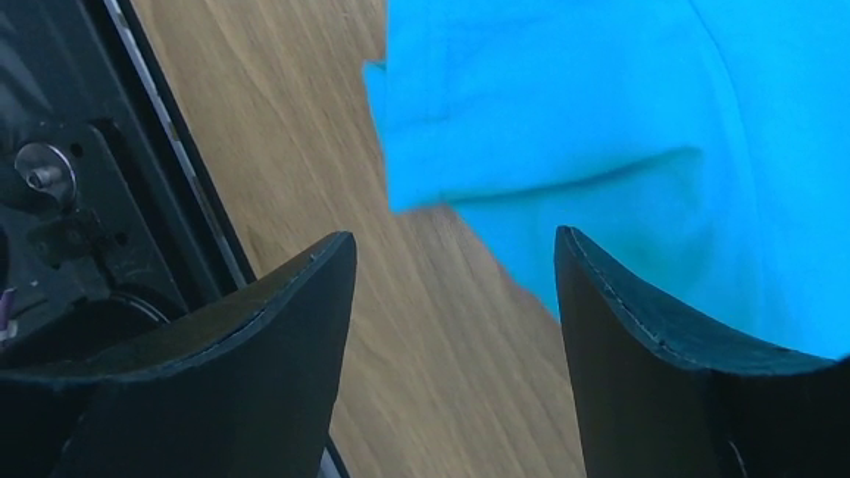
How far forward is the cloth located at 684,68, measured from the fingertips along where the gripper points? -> 5.7 centimetres along the approach axis.
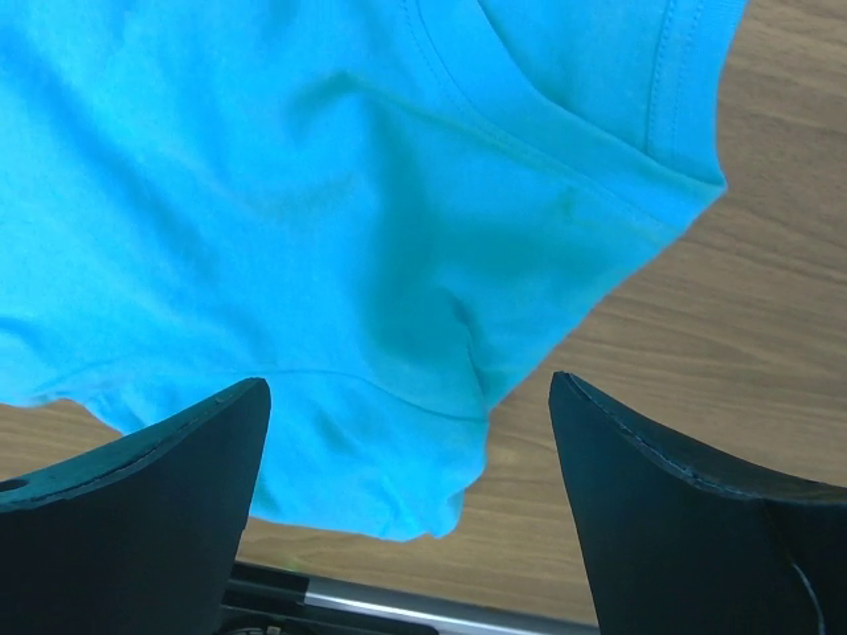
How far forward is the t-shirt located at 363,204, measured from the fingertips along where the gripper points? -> 6.9 centimetres along the approach axis.
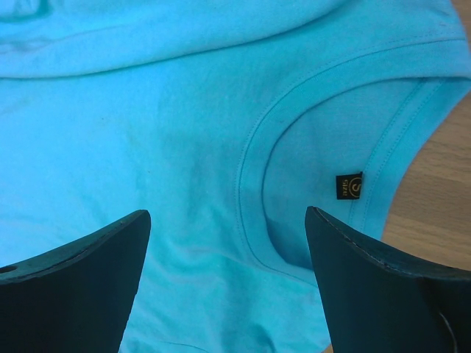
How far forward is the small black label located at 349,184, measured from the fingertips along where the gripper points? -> 3.8 centimetres along the approach axis.
